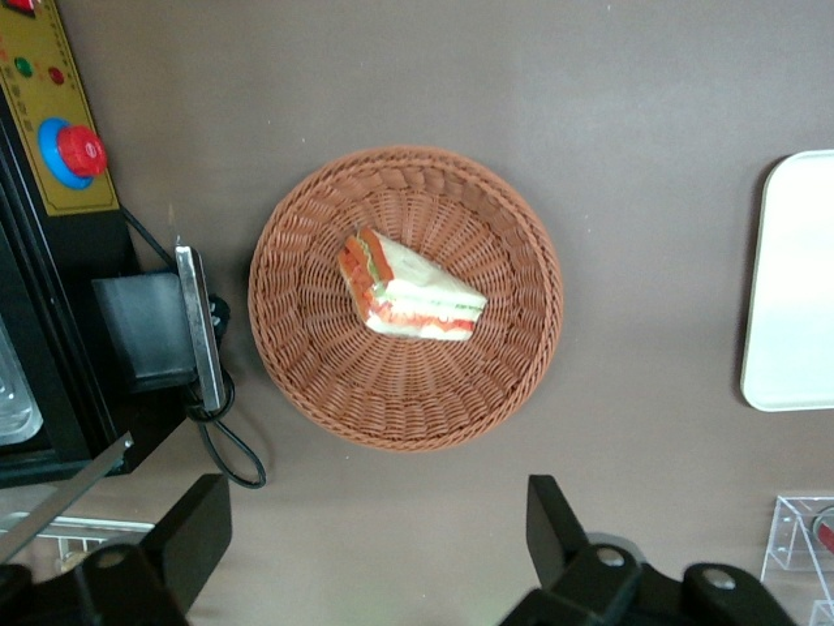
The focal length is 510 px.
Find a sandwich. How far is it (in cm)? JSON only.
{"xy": [411, 294], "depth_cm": 40.1}
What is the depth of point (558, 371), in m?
0.548
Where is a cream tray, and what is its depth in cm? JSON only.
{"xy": [795, 287], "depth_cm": 51.2}
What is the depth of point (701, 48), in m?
0.459
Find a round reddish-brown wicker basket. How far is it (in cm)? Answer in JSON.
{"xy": [313, 391], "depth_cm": 51.9}
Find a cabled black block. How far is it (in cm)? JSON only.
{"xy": [150, 333], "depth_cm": 47.5}
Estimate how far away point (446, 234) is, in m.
0.492
